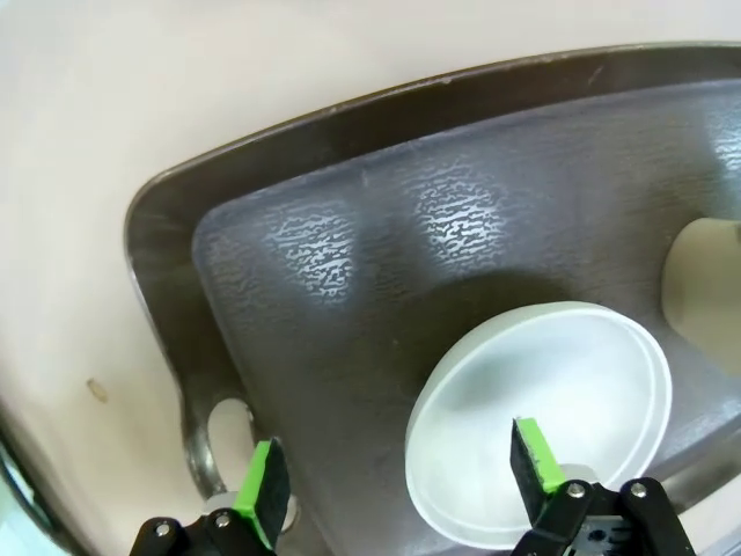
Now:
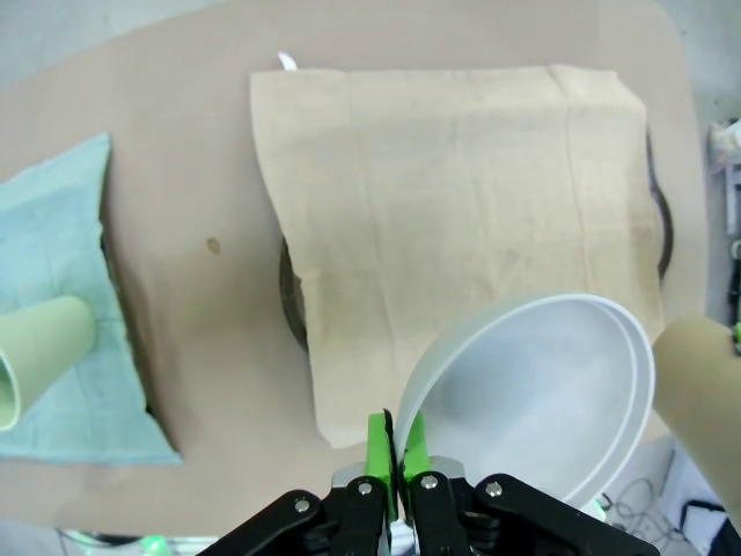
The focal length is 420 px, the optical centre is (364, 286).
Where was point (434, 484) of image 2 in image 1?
on the gripper
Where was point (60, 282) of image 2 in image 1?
out of view
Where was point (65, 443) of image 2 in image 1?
out of view
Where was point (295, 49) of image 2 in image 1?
out of view
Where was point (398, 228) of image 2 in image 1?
[482, 343]
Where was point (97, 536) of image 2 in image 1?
out of view
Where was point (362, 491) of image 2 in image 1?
on the gripper
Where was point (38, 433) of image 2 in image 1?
out of view
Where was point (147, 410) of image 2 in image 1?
out of view
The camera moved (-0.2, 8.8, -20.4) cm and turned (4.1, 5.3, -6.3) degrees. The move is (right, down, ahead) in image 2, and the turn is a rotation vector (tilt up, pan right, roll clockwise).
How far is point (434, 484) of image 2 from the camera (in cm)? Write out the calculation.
Match in image 1: it moves with the camera, so can't triangulate
Estimated depth: about 9.8 cm
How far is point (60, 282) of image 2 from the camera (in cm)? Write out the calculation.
Match in image 1: out of view, so can't triangulate
Estimated depth: about 33.6 cm
